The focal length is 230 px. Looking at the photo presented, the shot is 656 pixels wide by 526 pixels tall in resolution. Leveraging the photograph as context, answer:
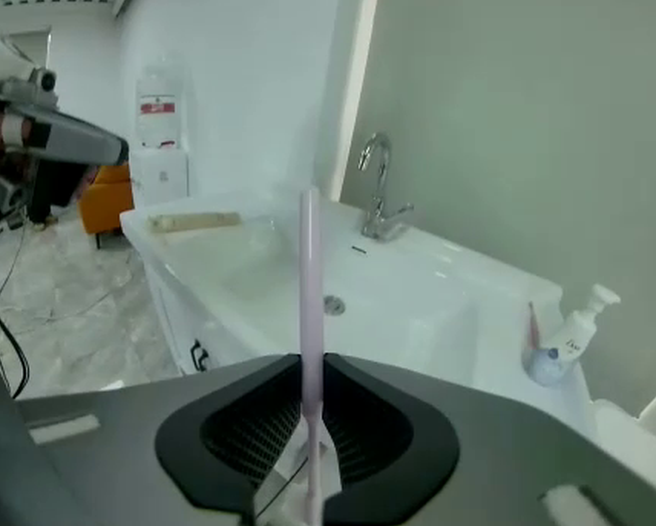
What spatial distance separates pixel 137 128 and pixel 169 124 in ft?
0.624

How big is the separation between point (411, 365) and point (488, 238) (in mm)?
452

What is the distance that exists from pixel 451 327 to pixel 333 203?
470 mm

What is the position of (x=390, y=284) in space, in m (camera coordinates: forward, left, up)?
(0.555, -0.151, -0.053)

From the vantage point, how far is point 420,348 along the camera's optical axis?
475 mm

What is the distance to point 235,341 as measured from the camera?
0.895 feet

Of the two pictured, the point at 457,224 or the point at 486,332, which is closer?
the point at 486,332

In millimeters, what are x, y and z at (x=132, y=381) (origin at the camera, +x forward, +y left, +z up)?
(784, 855, -544)

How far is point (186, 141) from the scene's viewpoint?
1132mm

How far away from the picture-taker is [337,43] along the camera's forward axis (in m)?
0.518

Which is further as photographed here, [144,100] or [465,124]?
[144,100]

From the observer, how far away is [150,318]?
3.625 ft

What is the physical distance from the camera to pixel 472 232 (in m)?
0.635

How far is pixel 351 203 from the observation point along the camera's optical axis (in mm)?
837

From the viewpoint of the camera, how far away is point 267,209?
0.712m

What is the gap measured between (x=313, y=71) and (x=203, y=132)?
0.752 m

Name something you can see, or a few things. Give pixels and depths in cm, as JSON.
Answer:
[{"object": "stick", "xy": [310, 272], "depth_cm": 11.7}, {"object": "dark handle", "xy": [200, 355], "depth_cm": 46.7}]

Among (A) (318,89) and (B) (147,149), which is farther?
(B) (147,149)
